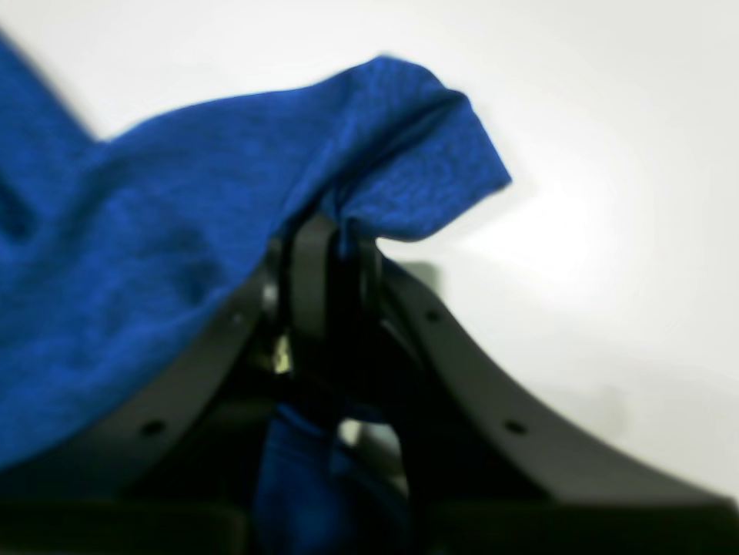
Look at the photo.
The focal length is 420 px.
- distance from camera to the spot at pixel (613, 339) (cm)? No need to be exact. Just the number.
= 11
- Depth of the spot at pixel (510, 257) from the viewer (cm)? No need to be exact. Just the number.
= 11
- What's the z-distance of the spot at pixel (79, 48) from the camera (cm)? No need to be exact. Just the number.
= 13
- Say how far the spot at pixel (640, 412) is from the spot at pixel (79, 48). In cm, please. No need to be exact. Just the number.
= 20
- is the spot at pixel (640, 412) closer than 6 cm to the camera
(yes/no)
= no
